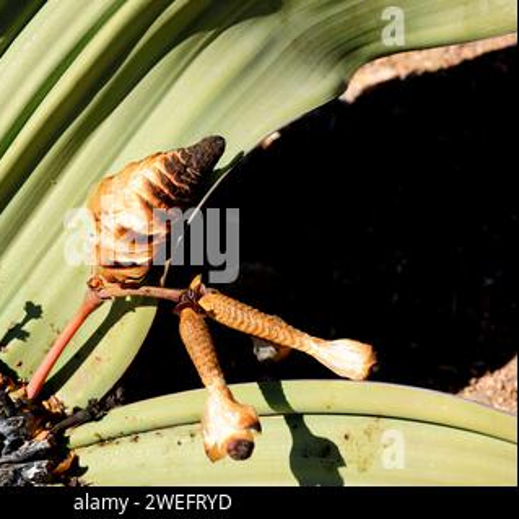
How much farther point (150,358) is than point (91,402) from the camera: 4.2 in.
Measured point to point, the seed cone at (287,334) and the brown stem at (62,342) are 3.1 in apart.
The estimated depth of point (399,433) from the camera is 18.6 in.
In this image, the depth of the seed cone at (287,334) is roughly 17.8 in.
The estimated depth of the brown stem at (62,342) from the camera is 19.4 in.
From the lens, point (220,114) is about 19.7 in away.
